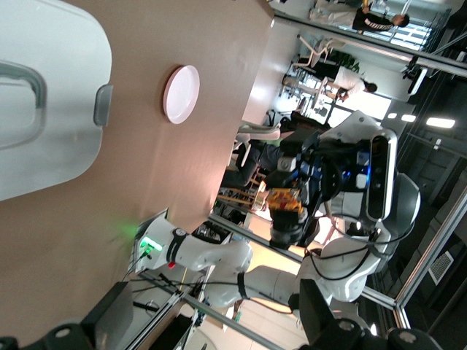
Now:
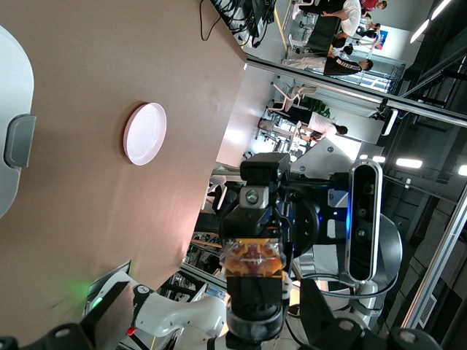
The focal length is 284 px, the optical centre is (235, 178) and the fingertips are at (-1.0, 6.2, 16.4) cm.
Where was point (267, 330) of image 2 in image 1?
[292, 238]
